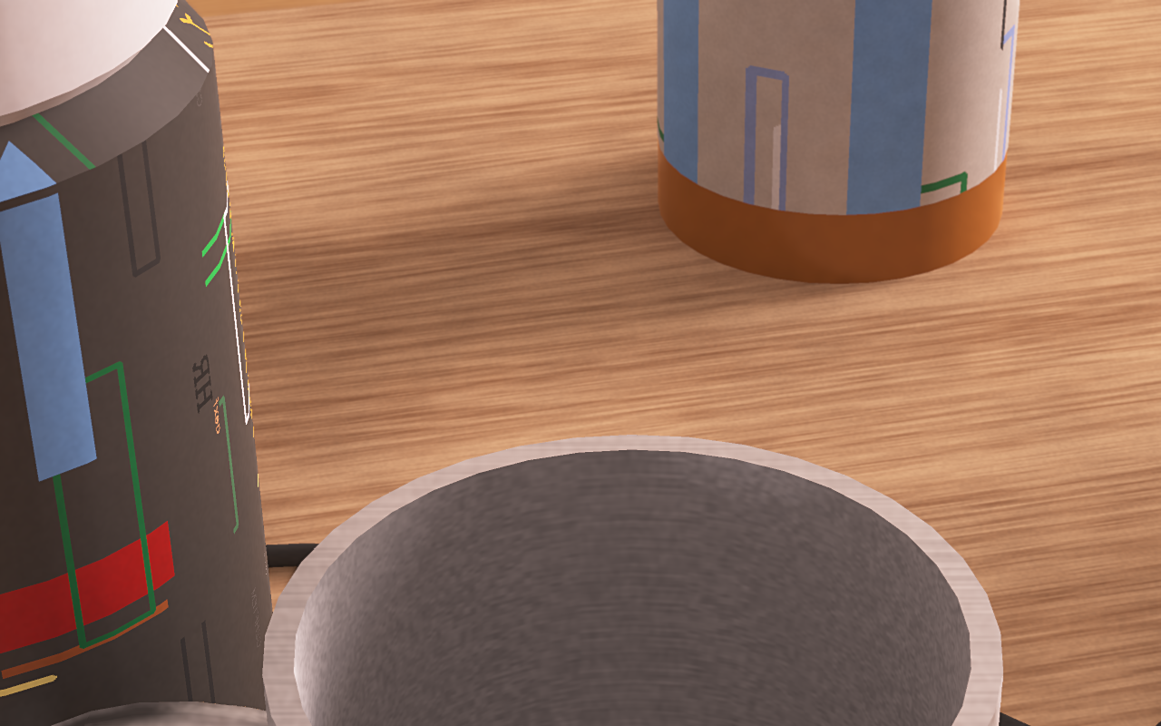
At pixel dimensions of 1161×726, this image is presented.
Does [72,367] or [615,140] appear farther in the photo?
[615,140]

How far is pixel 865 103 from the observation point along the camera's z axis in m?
0.45

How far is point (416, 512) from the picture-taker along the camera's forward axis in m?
0.26

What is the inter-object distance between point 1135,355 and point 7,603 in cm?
25.3

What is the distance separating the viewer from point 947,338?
17.58 inches

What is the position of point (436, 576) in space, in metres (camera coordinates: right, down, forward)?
(-0.016, 0.023, 0.263)

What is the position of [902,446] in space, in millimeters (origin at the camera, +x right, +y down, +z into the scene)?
(55, 14, 416)

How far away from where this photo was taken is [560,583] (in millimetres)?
271

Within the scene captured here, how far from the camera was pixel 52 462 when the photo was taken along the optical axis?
0.787ft

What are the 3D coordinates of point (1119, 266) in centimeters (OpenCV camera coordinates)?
(10.4, -1.9, 46.9)

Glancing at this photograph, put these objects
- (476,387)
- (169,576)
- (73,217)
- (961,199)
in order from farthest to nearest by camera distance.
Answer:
(961,199)
(476,387)
(169,576)
(73,217)

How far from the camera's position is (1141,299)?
458mm

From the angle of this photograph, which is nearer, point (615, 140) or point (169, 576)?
point (169, 576)

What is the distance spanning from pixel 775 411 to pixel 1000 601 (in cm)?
6.4

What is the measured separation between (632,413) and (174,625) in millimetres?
176

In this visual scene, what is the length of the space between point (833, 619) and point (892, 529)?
1.8cm

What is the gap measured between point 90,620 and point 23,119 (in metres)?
0.06

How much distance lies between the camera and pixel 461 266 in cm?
47.4

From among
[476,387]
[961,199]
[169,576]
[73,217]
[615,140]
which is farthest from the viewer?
[615,140]

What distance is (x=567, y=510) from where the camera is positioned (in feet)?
0.87

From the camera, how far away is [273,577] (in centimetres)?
38.7

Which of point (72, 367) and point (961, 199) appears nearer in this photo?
point (72, 367)

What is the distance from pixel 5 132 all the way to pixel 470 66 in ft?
1.09
